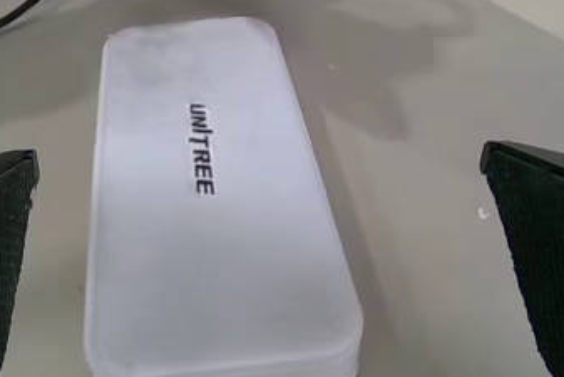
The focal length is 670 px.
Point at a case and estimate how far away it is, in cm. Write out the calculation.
Position in the image: (215, 218)
Opposite edges: (89, 232), (328, 204)
Size in the image = sqrt((328 - 89)^2 + (232 - 204)^2) = 241 px
Real size: about 8.3 cm
Depth = focal length * real size / size in the image = 670 * 8.3 / 241 = 23.1 cm
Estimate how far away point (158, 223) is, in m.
0.229
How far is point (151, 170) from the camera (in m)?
0.250
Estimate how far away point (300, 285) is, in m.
0.206
